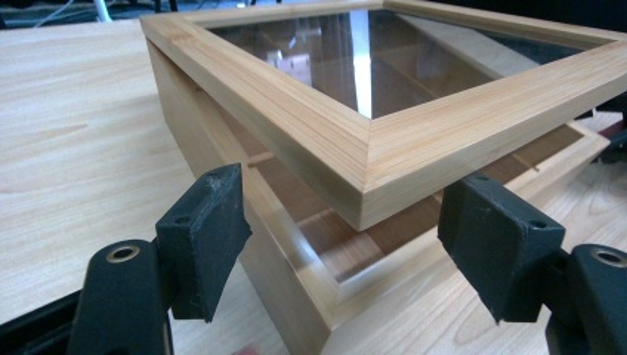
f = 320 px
[request] i need the depth for the spot at pixel <46, 113>
Give it in centimetres.
[reply] 26.4
[request] The spot at pixel <358, 250> or the spot at pixel <30, 18>, which one's closer?
[reply] spot at pixel <358, 250>
[request] Distance of the spot at pixel <444, 330> from the lens? Give it in centimetres.
[reply] 18.3
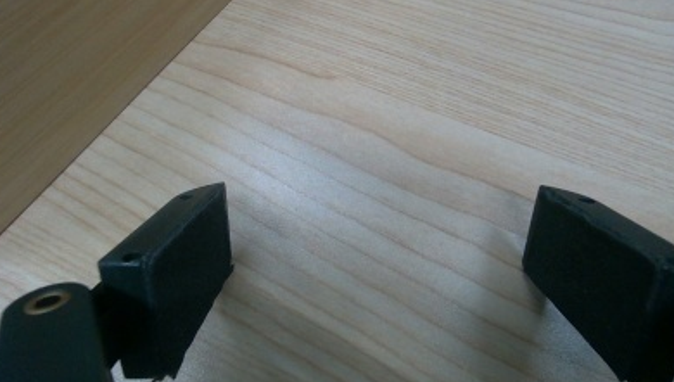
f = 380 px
[request] i need the depth for the spot at pixel <54, 102>
Give it in centimetres.
[reply] 12.6
[request] The spot at pixel <272, 152> or the spot at pixel <299, 40>, which one's closer?
[reply] spot at pixel <272, 152>
[request] Distance of the spot at pixel <666, 284> from the lens? Give it in centimetres.
[reply] 5.9
